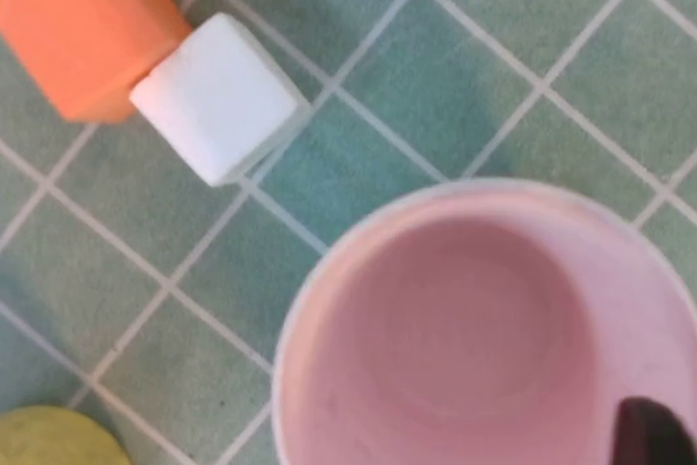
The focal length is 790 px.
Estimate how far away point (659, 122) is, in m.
0.26
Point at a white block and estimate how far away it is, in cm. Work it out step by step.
Pixel: (221, 99)
Endpoints: (176, 50), (267, 153)
Size in the image = sqrt((267 - 176)^2 + (153 - 50)^2) = 137 px
Actual size ≈ 3.9 cm
Distance from the camera = focal length * actual size / size in the image = 790 * 3.9 / 137 = 22.5 cm
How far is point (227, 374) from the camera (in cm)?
26.7
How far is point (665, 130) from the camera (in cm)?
25.8
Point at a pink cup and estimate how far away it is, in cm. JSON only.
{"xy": [467, 340], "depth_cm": 24.9}
